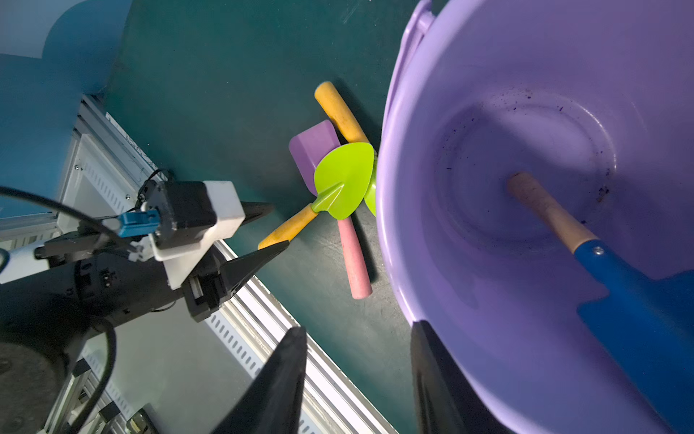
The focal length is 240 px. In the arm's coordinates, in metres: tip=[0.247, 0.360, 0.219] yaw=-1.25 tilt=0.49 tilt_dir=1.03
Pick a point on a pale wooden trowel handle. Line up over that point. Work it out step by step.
Pale wooden trowel handle: pixel (524, 186)
Going straight down, the gripper lands at: (405, 232)
Error right in the image ≈ 0.105 m
Error up in the image ≈ 0.054 m
Image right, in the arm's axes = (cos(yaw), sin(yaw)) = (cos(-1.25), sin(-1.25)) = (0.315, -0.949)
Image up, in the arm's axes = (-sin(yaw), cos(yaw)) = (0.949, 0.315)
Move = error right * image right + error up * image up = 0.105 * (0.315, -0.949) + 0.054 * (0.949, 0.315) = (0.084, -0.083) m
New position = tip + move = (0.247, 0.360) + (0.084, -0.083) = (0.331, 0.277) m
Distance to move = sqrt(0.084^2 + (-0.083)^2) = 0.118 m
Lined up to begin with (within 0.02 m)? 0.118 >= 0.02, so no
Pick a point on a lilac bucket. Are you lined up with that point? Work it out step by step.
Lilac bucket: pixel (550, 88)
Going straight down, the gripper lands at: (405, 232)
Error right in the image ≈ 0.125 m
Error up in the image ≈ 0.135 m
Image right, in the arm's axes = (cos(yaw), sin(yaw)) = (cos(-1.25), sin(-1.25)) = (0.315, -0.949)
Image up, in the arm's axes = (-sin(yaw), cos(yaw)) = (0.949, 0.315)
Move = error right * image right + error up * image up = 0.125 * (0.315, -0.949) + 0.135 * (0.949, 0.315) = (0.167, -0.076) m
New position = tip + move = (0.247, 0.360) + (0.167, -0.076) = (0.414, 0.284) m
Distance to move = sqrt(0.167^2 + (-0.076)^2) = 0.183 m
Lined up (within 0.02 m)? 0.183 >= 0.02, so no
